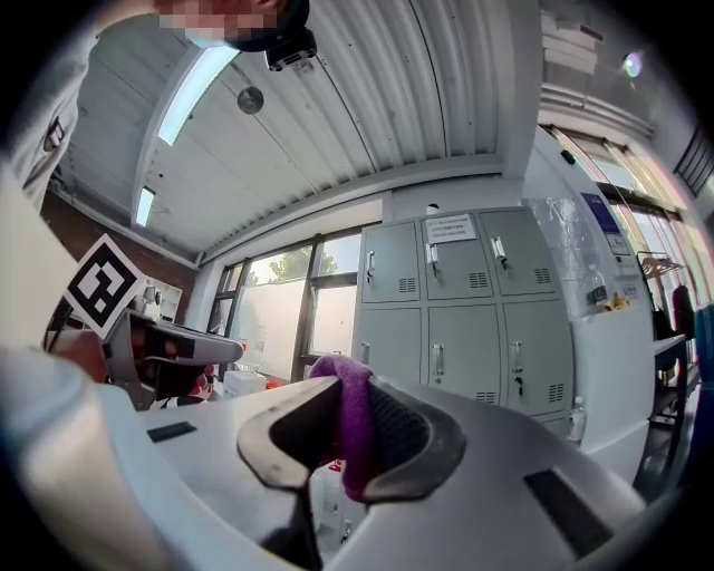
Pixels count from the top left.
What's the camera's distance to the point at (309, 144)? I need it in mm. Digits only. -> 1272
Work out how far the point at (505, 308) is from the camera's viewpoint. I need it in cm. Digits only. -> 50.3
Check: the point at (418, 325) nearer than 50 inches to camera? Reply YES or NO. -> YES
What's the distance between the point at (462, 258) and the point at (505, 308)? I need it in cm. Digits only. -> 26.7
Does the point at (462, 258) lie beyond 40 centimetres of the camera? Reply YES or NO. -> YES
